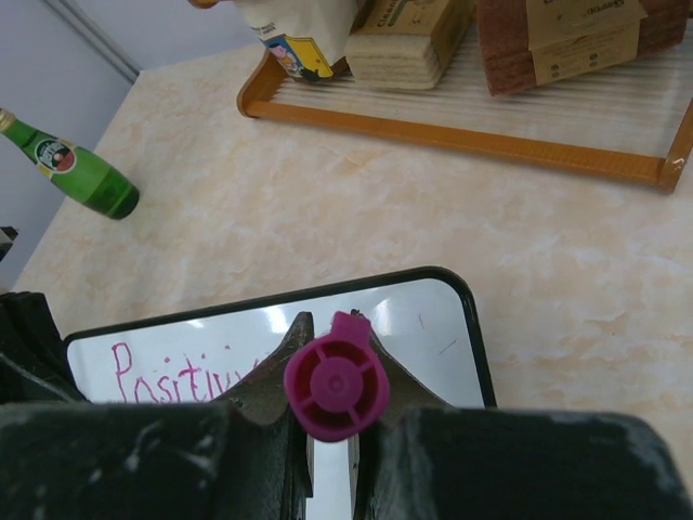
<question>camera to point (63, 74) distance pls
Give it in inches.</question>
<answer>29.6 in.</answer>
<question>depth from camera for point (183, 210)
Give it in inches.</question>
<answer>22.1 in.</answer>
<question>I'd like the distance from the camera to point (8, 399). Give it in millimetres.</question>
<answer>314 mm.</answer>
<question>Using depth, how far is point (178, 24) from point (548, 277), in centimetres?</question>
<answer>70.9 cm.</answer>
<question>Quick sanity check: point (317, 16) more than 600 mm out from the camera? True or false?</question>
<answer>False.</answer>
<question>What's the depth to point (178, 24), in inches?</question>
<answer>27.6 in.</answer>
